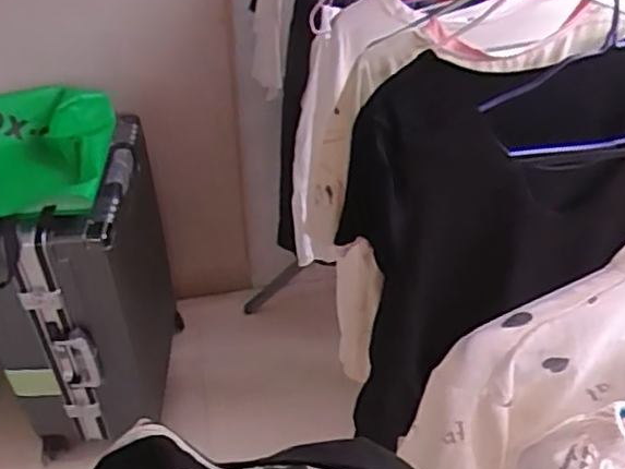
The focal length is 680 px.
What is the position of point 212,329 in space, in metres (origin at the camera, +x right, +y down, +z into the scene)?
(-0.256, 0.243, 1.727)

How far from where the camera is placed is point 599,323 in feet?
1.737

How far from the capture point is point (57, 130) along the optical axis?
1.165m

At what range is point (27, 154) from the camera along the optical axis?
1.184 meters

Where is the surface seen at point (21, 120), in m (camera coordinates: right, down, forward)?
(-0.509, -0.199, 1.177)

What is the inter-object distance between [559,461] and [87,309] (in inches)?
35.82

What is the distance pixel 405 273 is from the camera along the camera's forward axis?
0.819 meters

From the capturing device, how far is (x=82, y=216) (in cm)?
106.8

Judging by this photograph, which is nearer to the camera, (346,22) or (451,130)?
(451,130)

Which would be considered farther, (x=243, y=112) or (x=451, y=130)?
(x=243, y=112)

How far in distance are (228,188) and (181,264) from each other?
1.038 ft

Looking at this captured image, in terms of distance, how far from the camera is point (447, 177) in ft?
2.346

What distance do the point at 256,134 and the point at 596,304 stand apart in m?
0.985

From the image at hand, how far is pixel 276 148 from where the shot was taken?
1404 mm

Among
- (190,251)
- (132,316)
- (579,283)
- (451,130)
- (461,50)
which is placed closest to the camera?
(579,283)

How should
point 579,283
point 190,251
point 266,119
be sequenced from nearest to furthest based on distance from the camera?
point 579,283 < point 266,119 < point 190,251

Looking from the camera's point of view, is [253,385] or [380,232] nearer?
[380,232]

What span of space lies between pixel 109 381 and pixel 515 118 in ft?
3.045

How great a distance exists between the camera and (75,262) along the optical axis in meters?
1.107

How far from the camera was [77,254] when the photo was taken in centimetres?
110.0

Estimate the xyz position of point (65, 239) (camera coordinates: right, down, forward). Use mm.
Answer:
(-396, 8, 1084)

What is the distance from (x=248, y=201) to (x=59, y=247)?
1.959 ft

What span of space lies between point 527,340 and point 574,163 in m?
0.266
